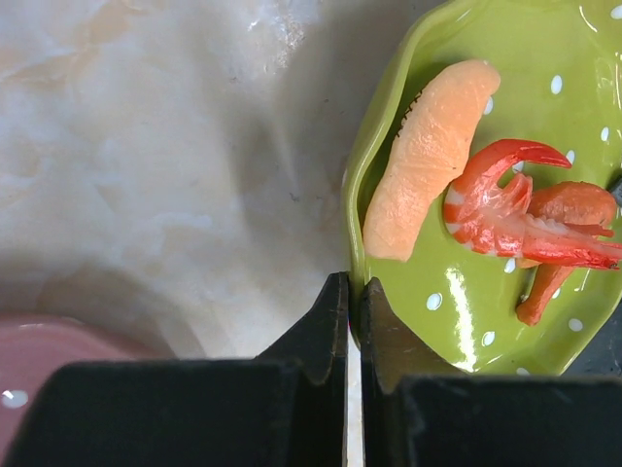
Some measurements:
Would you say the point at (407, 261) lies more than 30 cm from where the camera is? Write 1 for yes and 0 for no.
0
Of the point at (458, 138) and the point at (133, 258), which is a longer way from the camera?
The point at (133, 258).
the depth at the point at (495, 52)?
15.0 cm.
